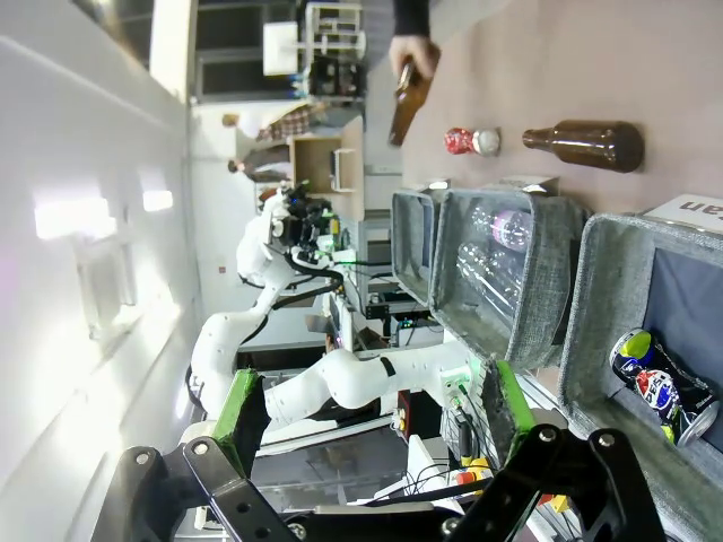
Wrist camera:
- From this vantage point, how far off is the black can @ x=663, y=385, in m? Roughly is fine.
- 0.29 metres
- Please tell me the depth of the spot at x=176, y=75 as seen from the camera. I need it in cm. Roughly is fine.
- 429 centimetres
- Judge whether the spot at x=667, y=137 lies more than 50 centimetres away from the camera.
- no
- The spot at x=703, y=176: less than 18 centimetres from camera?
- no
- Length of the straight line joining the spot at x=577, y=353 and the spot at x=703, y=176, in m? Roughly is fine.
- 0.23 metres
